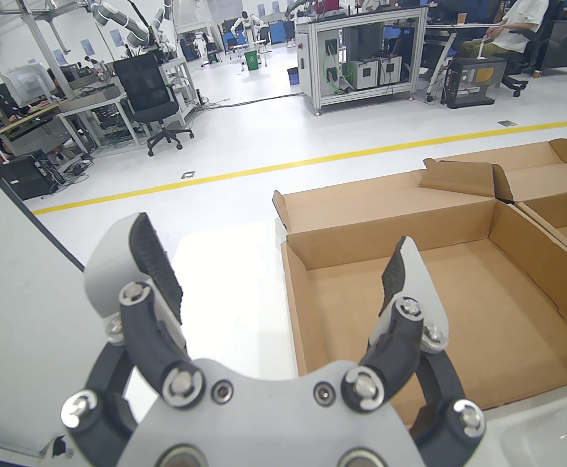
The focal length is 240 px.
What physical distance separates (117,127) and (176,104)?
152.6cm

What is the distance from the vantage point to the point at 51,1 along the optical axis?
2574 mm

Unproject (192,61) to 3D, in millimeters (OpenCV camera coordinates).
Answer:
(-2272, -4302, 5612)

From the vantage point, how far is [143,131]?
321.7 cm

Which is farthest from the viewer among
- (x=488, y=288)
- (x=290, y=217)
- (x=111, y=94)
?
(x=111, y=94)

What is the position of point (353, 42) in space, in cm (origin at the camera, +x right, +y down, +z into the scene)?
(83.5, -227.0, 273.7)

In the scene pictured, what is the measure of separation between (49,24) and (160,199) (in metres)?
3.605

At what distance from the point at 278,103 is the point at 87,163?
2.664 meters

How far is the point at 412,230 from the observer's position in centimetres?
36.0

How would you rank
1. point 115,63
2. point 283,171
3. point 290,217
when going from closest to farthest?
point 290,217 → point 283,171 → point 115,63

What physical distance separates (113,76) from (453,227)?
407.9 cm

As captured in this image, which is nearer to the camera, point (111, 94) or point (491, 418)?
point (491, 418)

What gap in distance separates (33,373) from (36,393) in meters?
0.033

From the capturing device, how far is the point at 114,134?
3.492m

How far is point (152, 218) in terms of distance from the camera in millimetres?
1783

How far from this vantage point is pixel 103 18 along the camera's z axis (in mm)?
2193

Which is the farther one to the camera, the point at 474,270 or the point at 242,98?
the point at 242,98

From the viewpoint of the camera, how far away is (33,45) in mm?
2772

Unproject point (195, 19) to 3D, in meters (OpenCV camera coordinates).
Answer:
(-1.952, -4.770, 4.903)

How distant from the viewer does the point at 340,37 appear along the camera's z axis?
248.1cm

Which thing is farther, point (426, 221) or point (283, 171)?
point (283, 171)

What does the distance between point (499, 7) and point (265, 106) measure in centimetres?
281.0

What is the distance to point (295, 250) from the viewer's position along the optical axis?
0.362 meters
